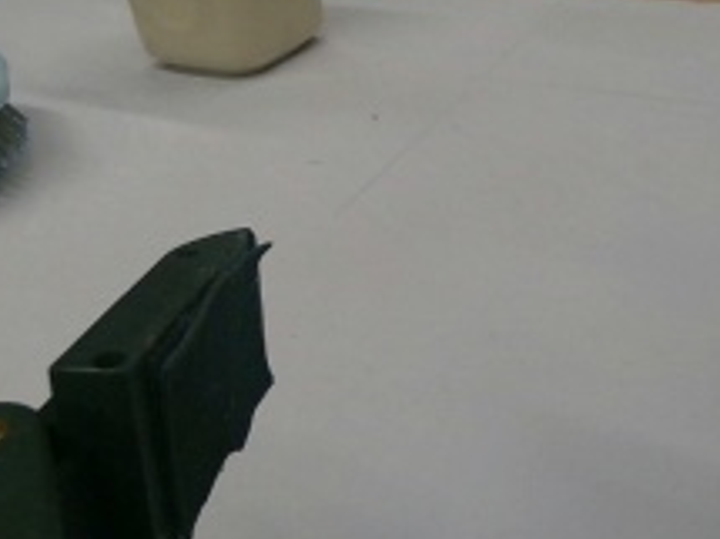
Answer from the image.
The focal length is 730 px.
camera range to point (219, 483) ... 17.2cm.
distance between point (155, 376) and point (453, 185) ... 20.6cm.
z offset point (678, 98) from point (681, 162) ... 4.4cm.
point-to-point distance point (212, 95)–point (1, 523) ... 32.8cm.
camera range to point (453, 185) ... 26.7cm.
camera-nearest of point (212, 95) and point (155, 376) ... Point (155, 376).
